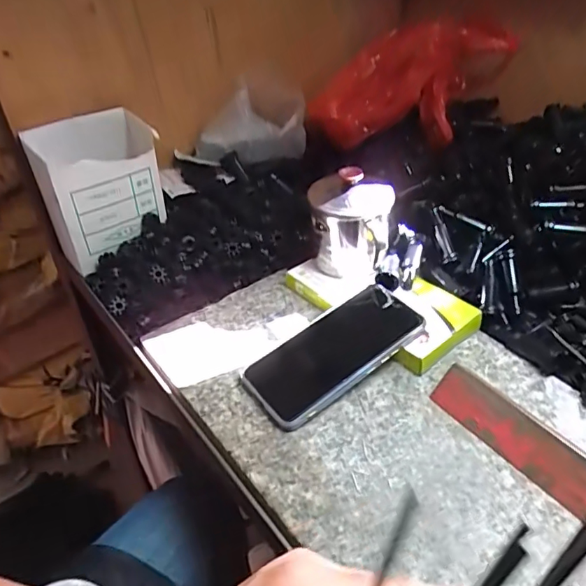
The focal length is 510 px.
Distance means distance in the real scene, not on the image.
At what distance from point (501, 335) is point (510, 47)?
439mm

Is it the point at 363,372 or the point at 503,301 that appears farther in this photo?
the point at 503,301

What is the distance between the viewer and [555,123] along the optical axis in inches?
24.15

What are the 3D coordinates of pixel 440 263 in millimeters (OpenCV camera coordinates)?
(154, -31, 528)

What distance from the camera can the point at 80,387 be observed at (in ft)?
4.128

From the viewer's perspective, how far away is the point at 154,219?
1.984 ft

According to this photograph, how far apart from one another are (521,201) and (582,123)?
0.447 ft

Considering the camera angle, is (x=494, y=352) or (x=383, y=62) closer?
(x=494, y=352)

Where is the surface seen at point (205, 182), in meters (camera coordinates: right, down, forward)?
(-0.112, -0.140, 0.645)

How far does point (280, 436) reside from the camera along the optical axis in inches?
15.75

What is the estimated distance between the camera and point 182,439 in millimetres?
884

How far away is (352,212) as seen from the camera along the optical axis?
18.92 inches

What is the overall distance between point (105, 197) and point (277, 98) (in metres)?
0.377

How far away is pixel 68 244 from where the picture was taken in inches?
22.79

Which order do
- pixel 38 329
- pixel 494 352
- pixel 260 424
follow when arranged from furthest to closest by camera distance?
pixel 38 329
pixel 494 352
pixel 260 424

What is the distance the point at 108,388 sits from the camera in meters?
0.820

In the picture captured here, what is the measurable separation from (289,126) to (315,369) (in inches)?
12.25

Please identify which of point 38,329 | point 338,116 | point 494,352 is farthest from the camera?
point 38,329

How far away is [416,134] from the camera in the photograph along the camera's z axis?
2.452 feet

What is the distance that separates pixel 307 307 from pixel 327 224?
8.9 centimetres

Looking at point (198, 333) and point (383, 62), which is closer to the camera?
point (198, 333)

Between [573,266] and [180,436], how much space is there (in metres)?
0.671

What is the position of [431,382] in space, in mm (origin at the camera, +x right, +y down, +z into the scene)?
(120, 77, 437)
